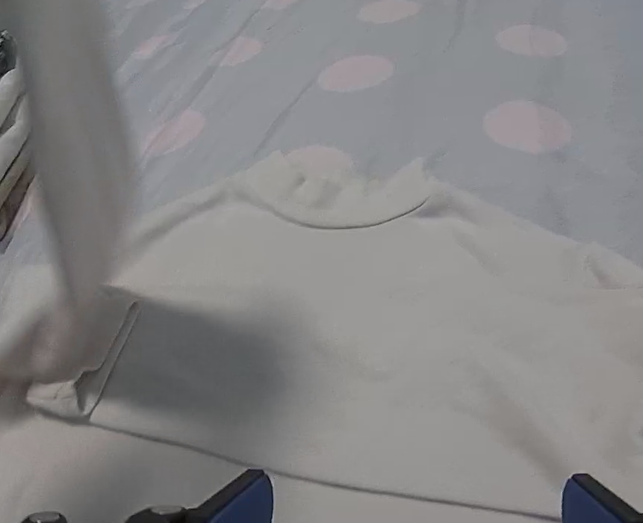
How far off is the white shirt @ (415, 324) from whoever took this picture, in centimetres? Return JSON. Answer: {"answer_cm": 33.1}
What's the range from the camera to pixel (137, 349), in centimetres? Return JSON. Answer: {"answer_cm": 37.4}
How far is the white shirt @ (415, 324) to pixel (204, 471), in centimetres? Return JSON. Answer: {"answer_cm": 15.2}
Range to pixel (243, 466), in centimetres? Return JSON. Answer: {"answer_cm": 29.8}
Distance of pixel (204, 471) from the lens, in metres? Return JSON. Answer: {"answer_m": 0.302}
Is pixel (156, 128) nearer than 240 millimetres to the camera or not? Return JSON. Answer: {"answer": false}
